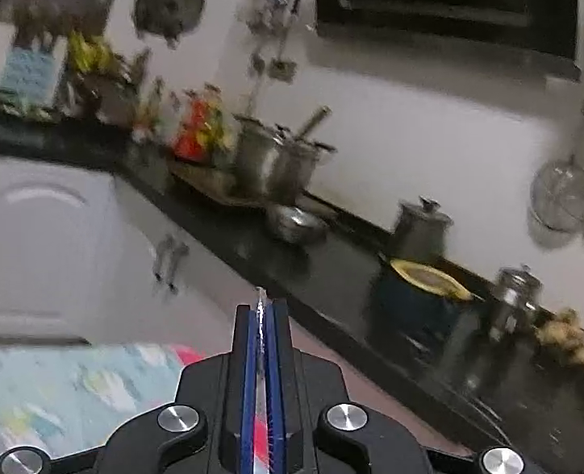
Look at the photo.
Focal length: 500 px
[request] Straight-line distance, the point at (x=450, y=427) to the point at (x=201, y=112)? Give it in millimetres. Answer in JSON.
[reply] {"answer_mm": 1397}
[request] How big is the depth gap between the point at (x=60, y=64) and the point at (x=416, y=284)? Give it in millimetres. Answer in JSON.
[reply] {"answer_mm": 845}
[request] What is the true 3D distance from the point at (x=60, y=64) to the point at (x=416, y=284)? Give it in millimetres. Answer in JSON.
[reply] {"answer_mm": 1558}
